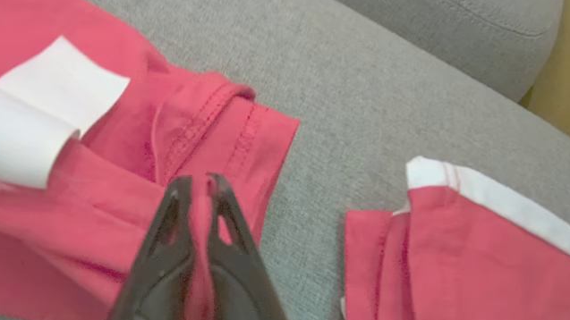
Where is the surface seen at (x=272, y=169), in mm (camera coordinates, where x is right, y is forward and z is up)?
(-4, 145, -3)

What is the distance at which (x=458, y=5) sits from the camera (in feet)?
1.24

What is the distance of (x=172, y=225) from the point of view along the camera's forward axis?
0.284ft

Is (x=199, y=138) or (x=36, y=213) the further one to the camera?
(x=199, y=138)

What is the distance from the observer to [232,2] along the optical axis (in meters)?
0.22

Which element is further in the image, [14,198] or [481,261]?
[481,261]

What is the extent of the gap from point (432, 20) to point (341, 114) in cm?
21.0

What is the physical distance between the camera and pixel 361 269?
6.43 inches

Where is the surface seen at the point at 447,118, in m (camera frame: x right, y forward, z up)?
(0.084, 0.254, 0.022)

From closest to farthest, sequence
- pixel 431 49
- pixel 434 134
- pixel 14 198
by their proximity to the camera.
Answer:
pixel 14 198 → pixel 434 134 → pixel 431 49

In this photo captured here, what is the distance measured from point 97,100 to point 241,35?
10.3 cm

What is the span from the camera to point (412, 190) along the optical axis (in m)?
0.16

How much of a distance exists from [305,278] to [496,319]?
0.06 m

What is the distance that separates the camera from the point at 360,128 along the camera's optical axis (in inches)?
8.47

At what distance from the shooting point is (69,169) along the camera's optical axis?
10.0 centimetres

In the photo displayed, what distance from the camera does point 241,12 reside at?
0.22 metres

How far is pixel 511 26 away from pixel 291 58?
10.05 inches

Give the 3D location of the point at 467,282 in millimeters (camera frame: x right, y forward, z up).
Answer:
(57, 154, -39)

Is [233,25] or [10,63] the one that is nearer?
[10,63]

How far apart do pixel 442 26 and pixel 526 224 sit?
249mm

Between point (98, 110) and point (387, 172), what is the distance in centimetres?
13.3

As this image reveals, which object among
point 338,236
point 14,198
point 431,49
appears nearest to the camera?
point 14,198

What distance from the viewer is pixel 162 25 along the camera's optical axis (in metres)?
0.19
